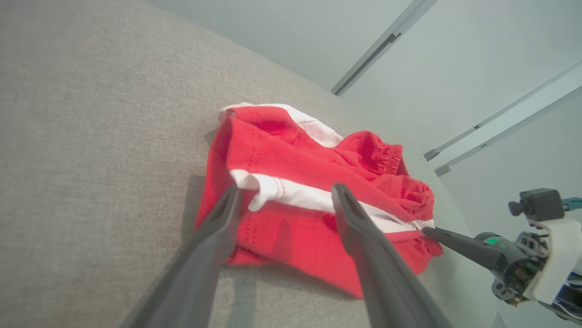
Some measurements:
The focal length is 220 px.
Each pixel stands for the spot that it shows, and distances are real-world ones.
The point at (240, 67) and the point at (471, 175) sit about 52.9 inches from each other.
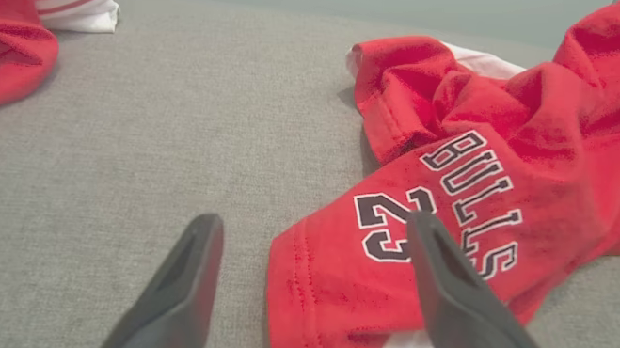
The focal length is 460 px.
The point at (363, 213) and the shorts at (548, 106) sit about 3.7 inches from each other.
